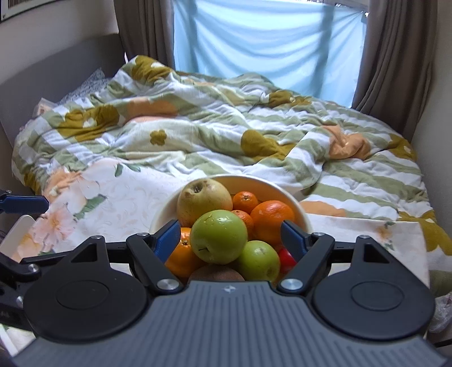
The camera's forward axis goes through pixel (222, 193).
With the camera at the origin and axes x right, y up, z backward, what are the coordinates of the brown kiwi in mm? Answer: (-14, -87, -172)
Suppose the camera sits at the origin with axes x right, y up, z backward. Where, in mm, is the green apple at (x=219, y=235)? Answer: (-8, -53, -177)
